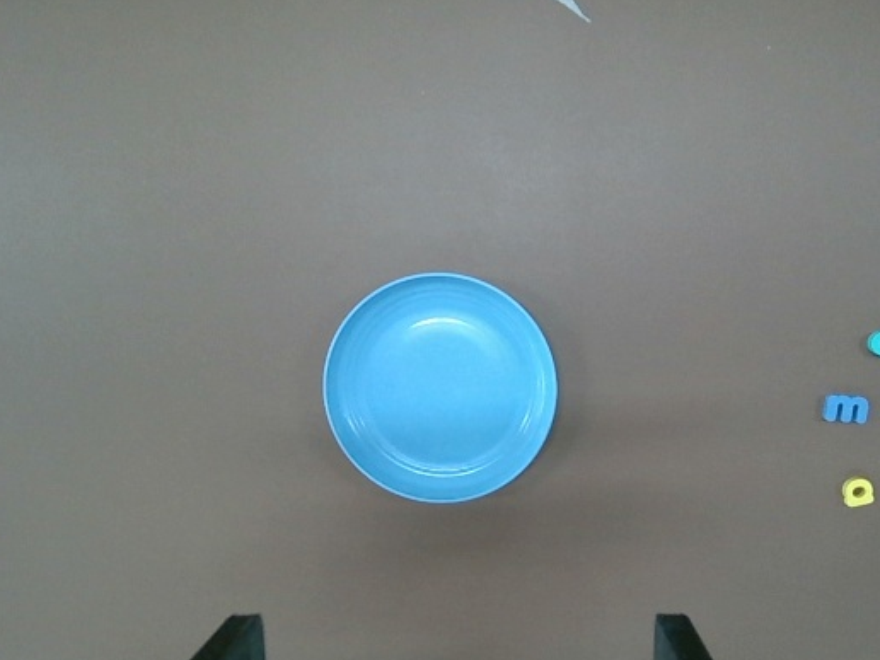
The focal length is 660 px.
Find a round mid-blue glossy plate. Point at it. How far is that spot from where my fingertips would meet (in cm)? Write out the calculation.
Where the fingertips would meet: pixel (461, 629), depth ≈ 16.4 cm
Round mid-blue glossy plate: pixel (439, 370), depth ≈ 57.7 cm
Forward = object depth - fingertip depth = 57.7 - 16.4 = 41.3 cm
Right of the fingertips ≈ -4.5 cm
Down from the fingertips ≈ -6.9 cm
Distance = √(forward² + right² + down²) = √(41.3² + (-4.5)² + (-6.9)²) = 42.1 cm
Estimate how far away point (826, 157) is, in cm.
55.1
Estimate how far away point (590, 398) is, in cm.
58.4
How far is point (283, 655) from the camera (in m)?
0.625
